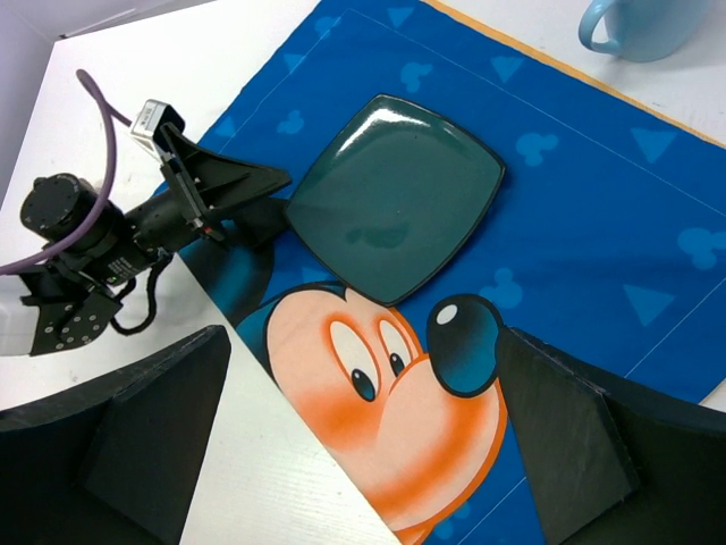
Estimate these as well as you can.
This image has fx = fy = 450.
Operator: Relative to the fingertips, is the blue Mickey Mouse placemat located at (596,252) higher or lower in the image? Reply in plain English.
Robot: In the image, the blue Mickey Mouse placemat located at (596,252) appears higher than the fingertips.
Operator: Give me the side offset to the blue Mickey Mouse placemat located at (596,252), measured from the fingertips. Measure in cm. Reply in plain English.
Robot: Should be 19.3 centimeters right.
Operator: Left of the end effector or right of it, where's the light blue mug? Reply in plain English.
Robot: The light blue mug? right.
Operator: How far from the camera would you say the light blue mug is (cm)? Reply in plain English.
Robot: Depth: 35.0 centimeters.
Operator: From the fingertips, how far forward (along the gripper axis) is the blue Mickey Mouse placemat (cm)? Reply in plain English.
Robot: Still 16.9 centimeters.
